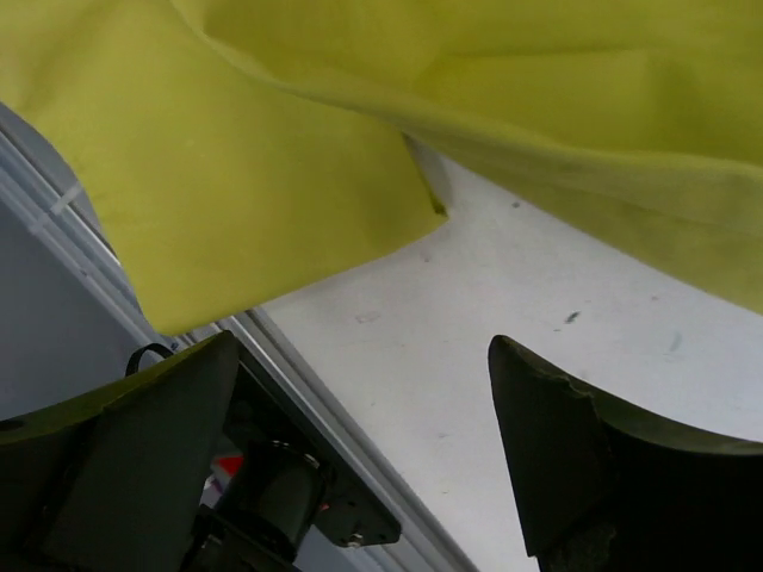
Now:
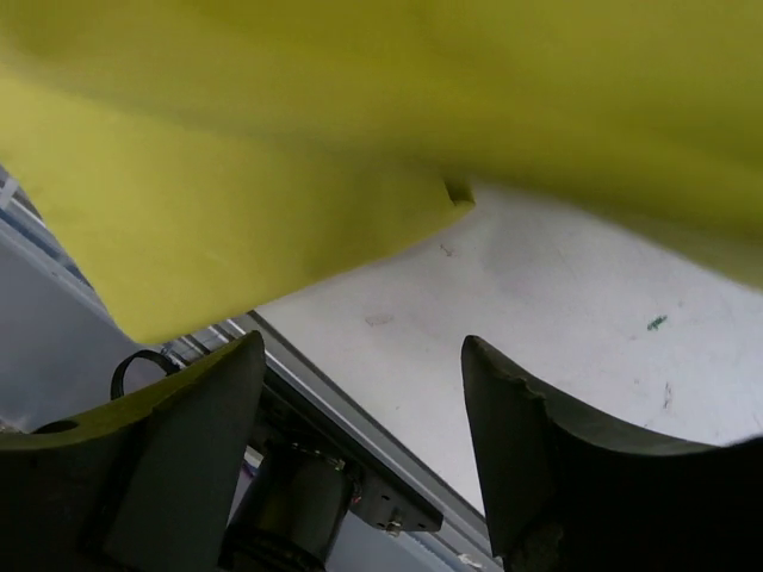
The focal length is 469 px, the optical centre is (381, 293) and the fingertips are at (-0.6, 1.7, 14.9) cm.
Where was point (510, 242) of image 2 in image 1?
[473, 251]
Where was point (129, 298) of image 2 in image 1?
[159, 290]
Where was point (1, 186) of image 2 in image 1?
[62, 194]
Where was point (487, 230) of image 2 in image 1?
[456, 241]
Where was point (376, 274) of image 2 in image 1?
[367, 276]
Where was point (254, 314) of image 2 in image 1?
[253, 312]
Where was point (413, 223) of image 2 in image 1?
[402, 231]
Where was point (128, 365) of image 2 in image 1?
[140, 357]
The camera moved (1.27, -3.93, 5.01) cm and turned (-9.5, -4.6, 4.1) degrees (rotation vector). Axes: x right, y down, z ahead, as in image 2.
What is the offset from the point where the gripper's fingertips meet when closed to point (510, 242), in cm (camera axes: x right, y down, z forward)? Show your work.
Match in image 1: (473, 251)
Lens distortion: small
Without the rotation = (473, 251) rotated by (9.5, 4.6, -4.1) degrees = (510, 161)
Parallax in y = 161 - 242 = -81 px
Pixels from centre = 161 - 293 = -132 px
Depth = (focal length * move down - pixels from centre * move ahead) / parallax = (469 * (-3.93) - (-132) * 5.01) / (-81) = (-1843.17 - (-661.32)) / (-81) = -1181.85 / (-81) = 14.6 cm
Right of the camera = (x - centre x) * depth / focal length = (510 - 381) * 14.6 / 469 = 4.0 cm
Down from the camera = (y - centre y) * depth / focal length = (242 - 293) * 14.6 / 469 = -1.6 cm
Offset = (right, down, depth) - fingertips = (4.0, -1.6, 14.6) - (-0.6, 1.7, 14.9) = (4.6, -3.3, -0.3) cm
Would closing now pinch that exact spot? no
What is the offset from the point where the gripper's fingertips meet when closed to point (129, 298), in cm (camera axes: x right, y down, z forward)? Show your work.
Match in image 1: (159, 290)
Lens distortion: small
Without the rotation = (159, 290) rotated by (9.5, 4.6, -4.1) degrees = (199, 227)
Parallax in y = 227 - 298 = -71 px
Pixels from centre = 227 - 293 = -66 px
Depth = (focal length * move down - pixels from centre * move ahead) / parallax = (469 * (-3.93) - (-66) * 5.01) / (-71) = (-1843.17 - (-330.66)) / (-71) = -1512.51 / (-71) = 21.3 cm
Right of the camera ~ -11.6 cm
Down from the camera ~ 0.2 cm
Offset = (right, down, depth) - fingertips = (-11.6, 0.2, 21.3) - (-0.6, 1.7, 14.9) = (-11.0, -1.5, 6.4) cm
Would closing now pinch that exact spot? no
